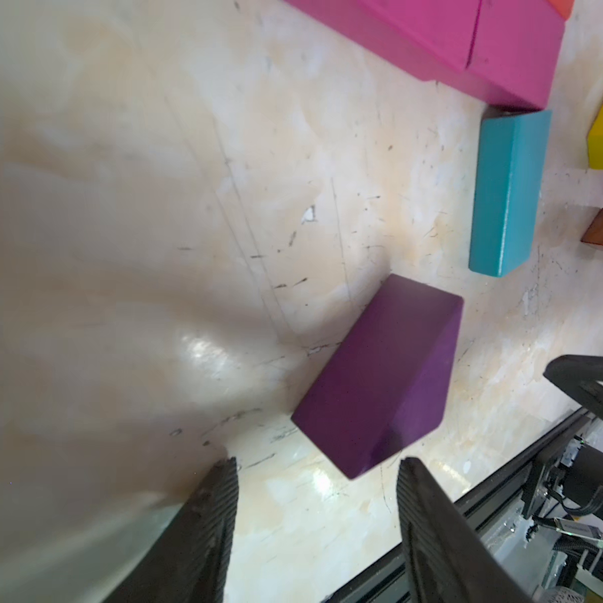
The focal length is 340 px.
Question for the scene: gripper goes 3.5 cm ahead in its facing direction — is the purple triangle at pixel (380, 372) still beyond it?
No.

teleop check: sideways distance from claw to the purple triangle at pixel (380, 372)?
For the purple triangle at pixel (380, 372): 0.8 in right.

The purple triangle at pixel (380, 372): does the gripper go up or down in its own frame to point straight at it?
In gripper coordinates, pointing straight at the purple triangle at pixel (380, 372) requires the gripper to move up.

